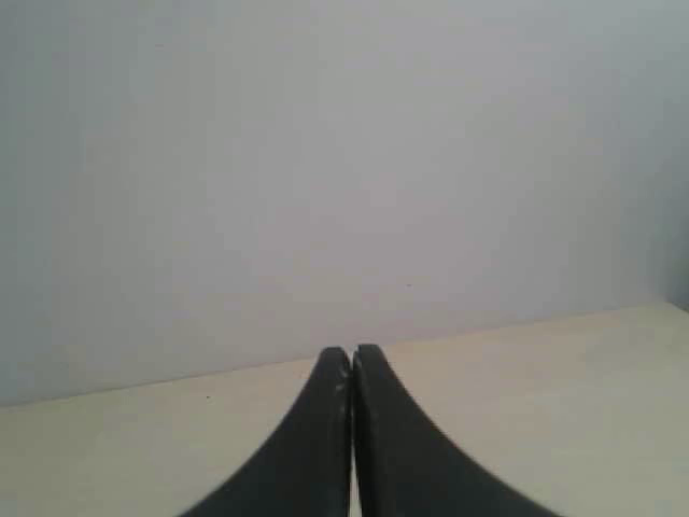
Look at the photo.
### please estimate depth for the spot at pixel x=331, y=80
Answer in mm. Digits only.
616

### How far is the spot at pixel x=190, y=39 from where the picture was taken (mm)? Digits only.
601

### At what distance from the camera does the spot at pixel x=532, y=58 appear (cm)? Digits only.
61.6

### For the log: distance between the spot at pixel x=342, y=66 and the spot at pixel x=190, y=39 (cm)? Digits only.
17.4

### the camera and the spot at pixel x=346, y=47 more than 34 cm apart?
yes

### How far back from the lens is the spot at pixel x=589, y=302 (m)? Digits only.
0.702

